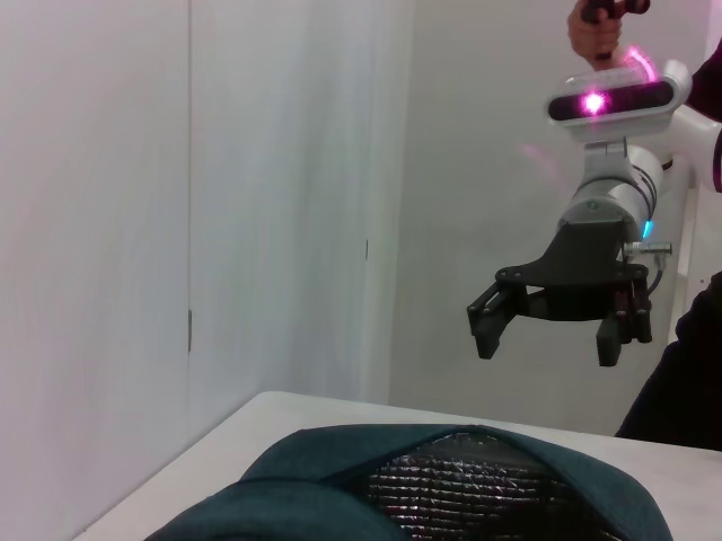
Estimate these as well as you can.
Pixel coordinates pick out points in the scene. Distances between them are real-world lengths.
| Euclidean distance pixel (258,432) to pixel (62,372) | 30.3 centimetres. |
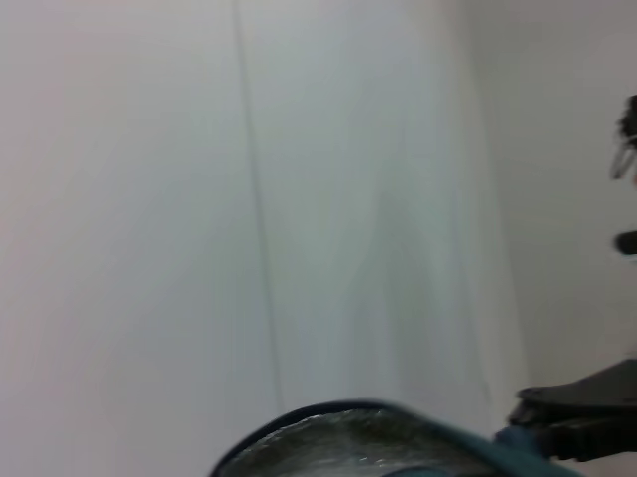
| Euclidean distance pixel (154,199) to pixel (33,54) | 15.3 centimetres. |
